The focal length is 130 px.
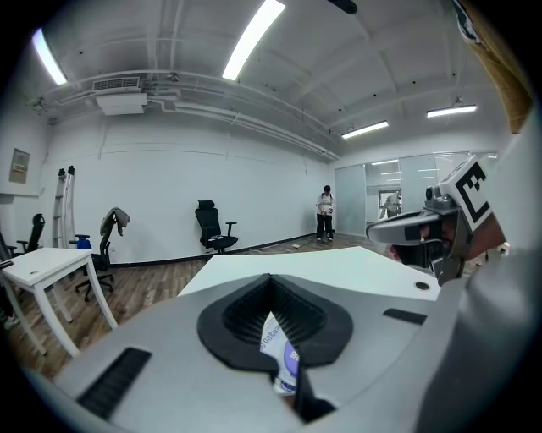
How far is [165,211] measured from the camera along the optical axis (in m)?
1.934

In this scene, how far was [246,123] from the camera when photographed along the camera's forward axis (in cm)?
227.3

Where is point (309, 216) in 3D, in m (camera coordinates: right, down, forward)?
(1.287, 0.085, 3.991)

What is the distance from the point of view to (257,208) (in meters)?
2.991

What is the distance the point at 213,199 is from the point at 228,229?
701 mm

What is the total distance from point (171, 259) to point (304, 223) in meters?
3.532

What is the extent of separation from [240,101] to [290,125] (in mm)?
1543

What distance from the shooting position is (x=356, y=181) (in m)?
3.851

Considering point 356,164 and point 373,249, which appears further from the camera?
point 356,164

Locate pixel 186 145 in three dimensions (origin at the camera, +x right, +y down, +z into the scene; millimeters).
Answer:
(-1617, -1360, 2065)

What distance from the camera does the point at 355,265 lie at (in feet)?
1.632

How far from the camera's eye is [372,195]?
3492mm

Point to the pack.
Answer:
(279,358)

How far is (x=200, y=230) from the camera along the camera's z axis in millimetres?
2304

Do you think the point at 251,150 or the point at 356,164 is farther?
the point at 356,164

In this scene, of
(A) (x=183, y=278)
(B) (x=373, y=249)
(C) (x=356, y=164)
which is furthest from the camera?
(C) (x=356, y=164)

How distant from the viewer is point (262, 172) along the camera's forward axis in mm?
3026

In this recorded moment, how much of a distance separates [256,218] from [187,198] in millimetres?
1532
